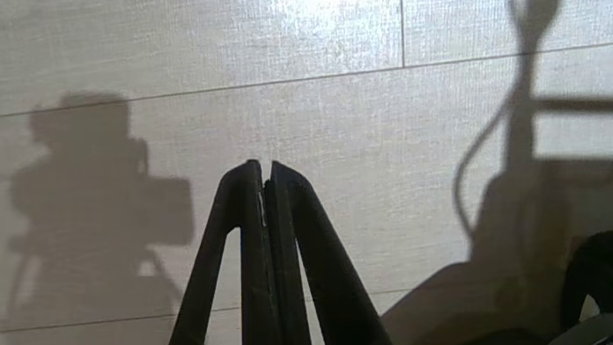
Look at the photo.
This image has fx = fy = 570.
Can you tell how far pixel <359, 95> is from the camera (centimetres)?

Approximately 48.8 cm.

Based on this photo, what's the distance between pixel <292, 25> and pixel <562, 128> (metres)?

Best guess: 0.244 m.

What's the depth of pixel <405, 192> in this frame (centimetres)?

Roughly 51.4 cm from the viewpoint.

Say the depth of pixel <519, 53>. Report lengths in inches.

Its depth is about 19.7 in.

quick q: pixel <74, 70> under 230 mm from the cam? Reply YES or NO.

NO

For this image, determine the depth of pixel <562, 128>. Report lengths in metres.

0.521 m, roughly.

